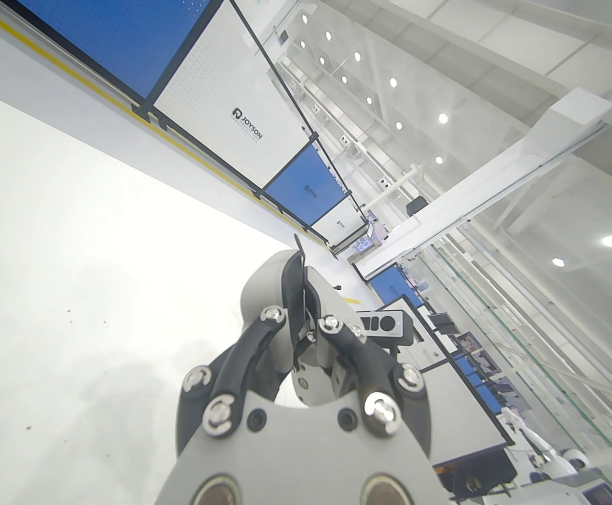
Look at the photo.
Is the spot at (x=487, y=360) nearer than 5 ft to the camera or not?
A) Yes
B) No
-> B
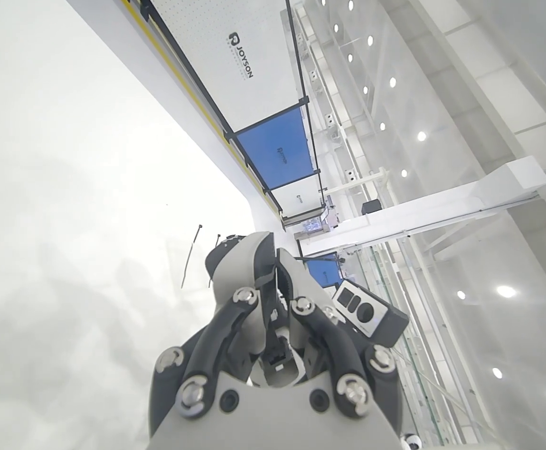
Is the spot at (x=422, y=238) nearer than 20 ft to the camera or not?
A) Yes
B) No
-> A
